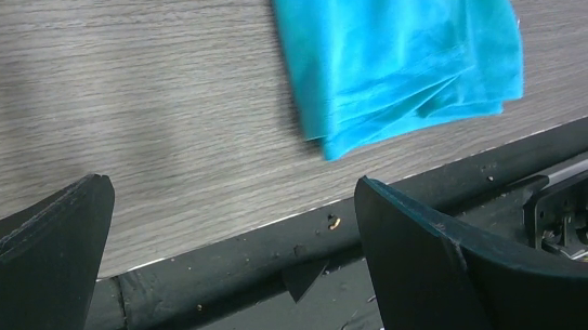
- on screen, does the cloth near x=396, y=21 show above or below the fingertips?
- Above
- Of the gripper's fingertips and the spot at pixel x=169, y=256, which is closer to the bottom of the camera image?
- The spot at pixel x=169, y=256
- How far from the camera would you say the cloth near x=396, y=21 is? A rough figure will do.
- 25 cm
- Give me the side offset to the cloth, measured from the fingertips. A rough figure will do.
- Right by 10 cm
